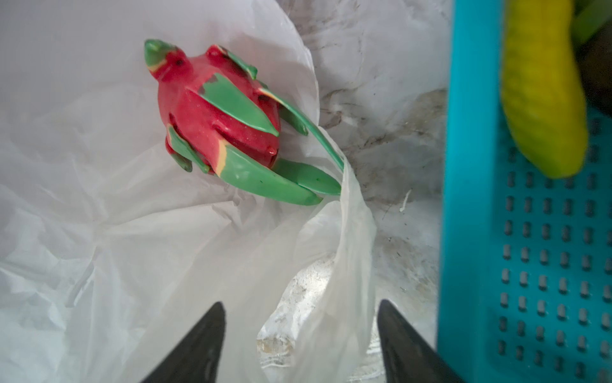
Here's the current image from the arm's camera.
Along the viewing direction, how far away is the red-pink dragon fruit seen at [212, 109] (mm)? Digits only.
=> 151
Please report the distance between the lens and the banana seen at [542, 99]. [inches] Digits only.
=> 5
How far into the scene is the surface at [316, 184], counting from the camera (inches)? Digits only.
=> 7
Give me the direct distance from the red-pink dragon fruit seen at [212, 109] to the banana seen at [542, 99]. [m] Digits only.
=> 0.20
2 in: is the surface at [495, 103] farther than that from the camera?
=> Yep.
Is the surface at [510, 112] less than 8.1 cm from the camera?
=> Nope.
